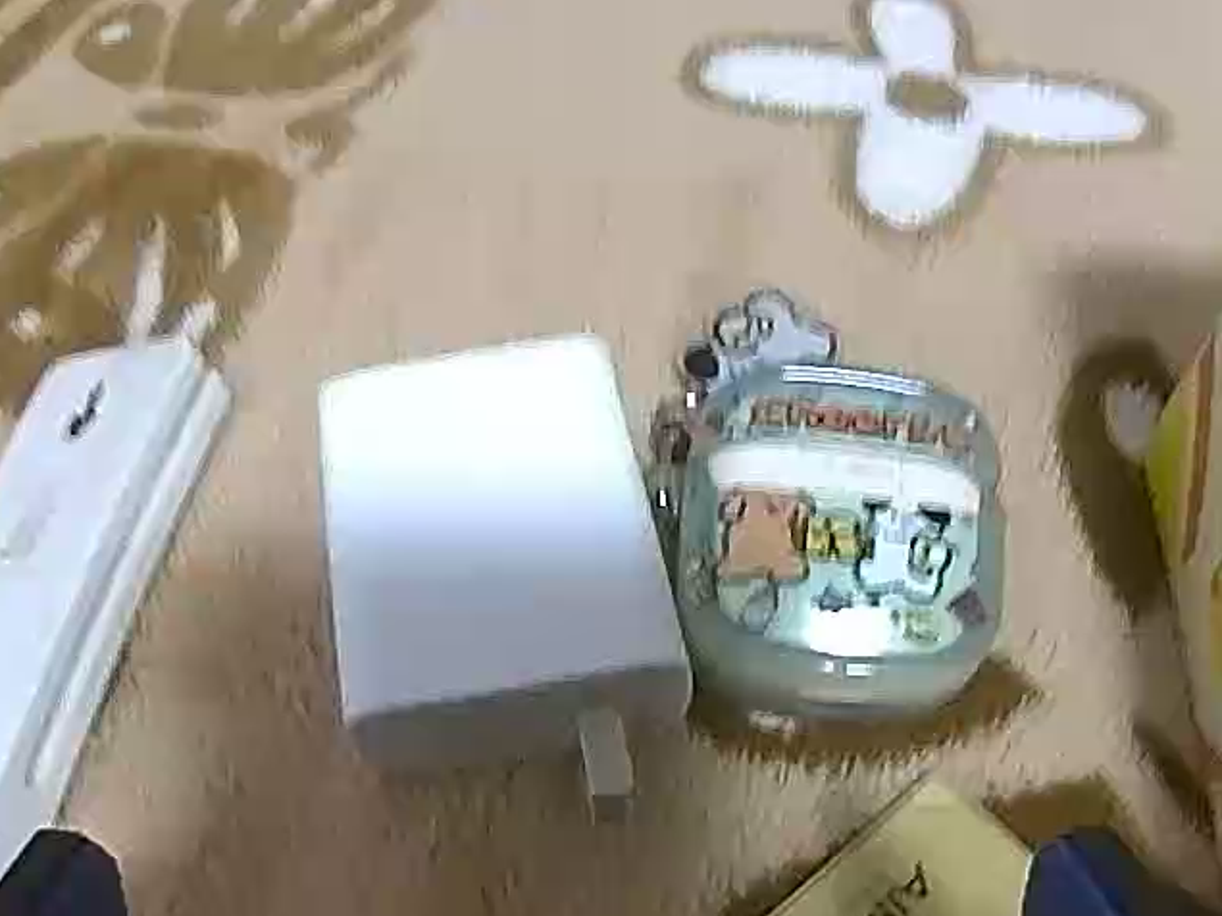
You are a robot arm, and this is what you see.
Prompt: How much jaw opening does the white charger at 491,576 require? Use millimetres. Roughly is fine. Tell me briefly.
Response: Something like 52 mm.

Prompt: I'd like the distance from the camera to the white bar at 43,634. Use millimetres. Roughly is fine. Answer in a sentence.
Response: It's about 193 mm away.

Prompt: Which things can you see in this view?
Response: A white power adapter, a clear cartoon-printed case with a charm, a long white object, a yellowish object with dark writing, and a partly visible yellow-green object

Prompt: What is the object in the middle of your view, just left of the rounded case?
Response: A white plug-in power adapter

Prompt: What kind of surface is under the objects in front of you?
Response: A fuzzy beige fabric with brown and white patterns

